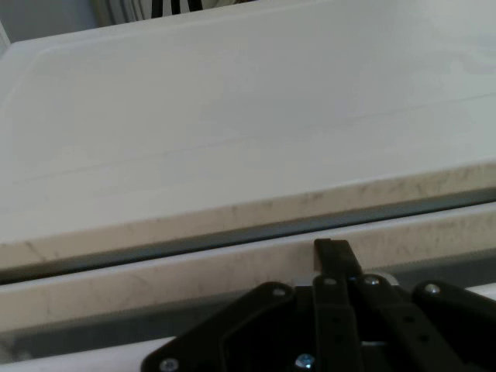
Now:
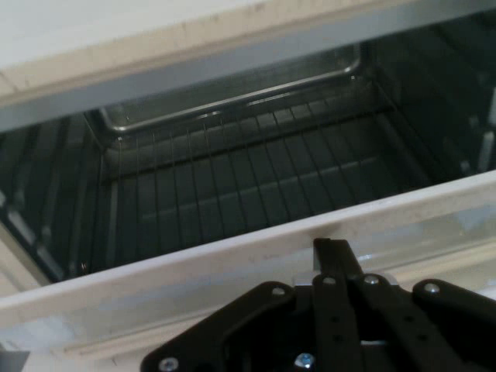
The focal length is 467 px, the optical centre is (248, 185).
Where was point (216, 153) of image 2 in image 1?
hidden
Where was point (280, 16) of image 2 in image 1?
[338, 207]
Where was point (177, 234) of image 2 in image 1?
hidden
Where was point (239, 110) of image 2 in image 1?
hidden
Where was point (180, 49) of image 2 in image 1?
[228, 231]
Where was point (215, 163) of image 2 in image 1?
hidden
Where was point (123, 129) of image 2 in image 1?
hidden
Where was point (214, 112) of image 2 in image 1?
hidden
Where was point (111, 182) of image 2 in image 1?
hidden
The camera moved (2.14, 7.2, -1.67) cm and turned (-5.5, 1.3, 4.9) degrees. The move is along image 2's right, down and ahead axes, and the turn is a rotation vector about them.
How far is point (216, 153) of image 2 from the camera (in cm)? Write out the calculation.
In image 1: hidden, so can't triangulate
Depth ≈ 56.1 cm
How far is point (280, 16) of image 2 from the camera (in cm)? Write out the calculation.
In image 1: (338, 207)
Lens distortion: small
Without the rotation = (338, 207) rotated by (5.5, -1.3, -4.9) degrees = (327, 155)
Disparity in y = 155 − 16 = 139 px
Pixels from centre = 155 − 185 = -30 px
Depth = (focal length × move down − pixels from centre × move ahead) ÷ disparity = (467 × 7.2 − (-30) × (-1.67)) ÷ 139 = (3362.4 − 50.1) ÷ 139 = 3312.3 ÷ 139 = 23.8 cm
